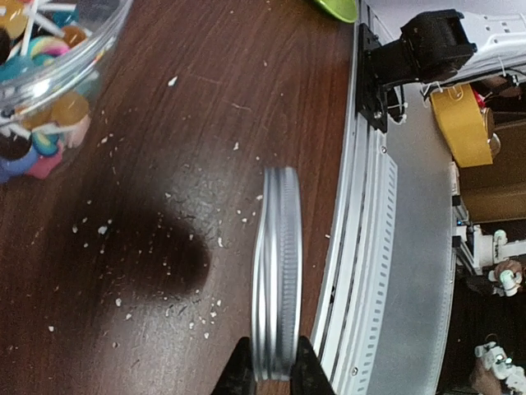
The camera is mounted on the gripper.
* **breadth of the round lid at [276, 281] (cm):** 1.2
* **the round lid at [276, 281] range from camera (cm):** 6.7
